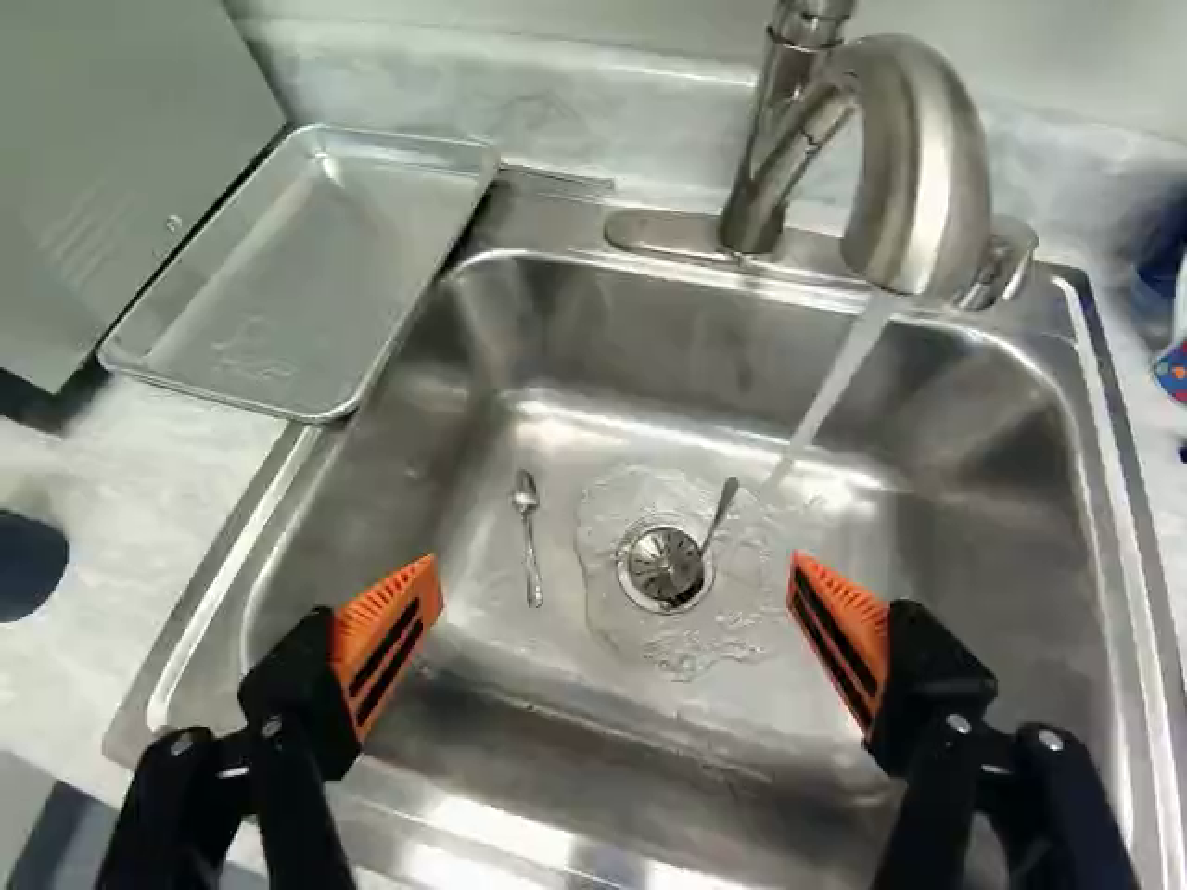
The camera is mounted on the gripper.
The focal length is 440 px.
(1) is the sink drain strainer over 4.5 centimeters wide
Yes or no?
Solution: yes
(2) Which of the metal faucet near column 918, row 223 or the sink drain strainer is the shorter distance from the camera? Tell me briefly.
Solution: The metal faucet is closer to the camera.
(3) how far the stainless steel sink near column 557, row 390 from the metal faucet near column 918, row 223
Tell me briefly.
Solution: Best guess: 42.9 centimeters.
